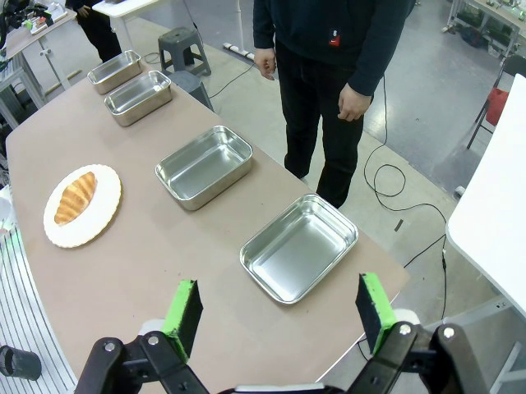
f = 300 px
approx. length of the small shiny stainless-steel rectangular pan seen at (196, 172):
19.1 cm
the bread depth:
57.9 cm
